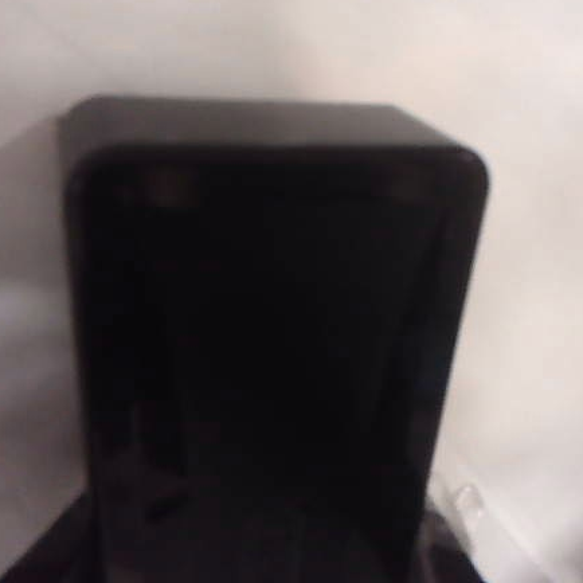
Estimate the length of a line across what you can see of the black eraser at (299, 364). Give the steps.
Physical size ≈ 4.9 cm
Edge pixels: (81, 362), (450, 366)
Size in pixels = √((450 − 81)² + (366 − 362)²) = 369 px
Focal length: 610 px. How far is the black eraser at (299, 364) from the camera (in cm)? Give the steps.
Depth = focal length × physical size ÷ size in pixels = 610 × 4.9 ÷ 369 = 8.1 cm
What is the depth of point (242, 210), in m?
0.07
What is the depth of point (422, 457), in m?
0.09
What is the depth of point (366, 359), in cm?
8.2
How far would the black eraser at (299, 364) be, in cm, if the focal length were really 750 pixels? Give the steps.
Depth = focal length × physical size ÷ size in pixels = 750 × 4.9 ÷ 369 = 10.0 cm
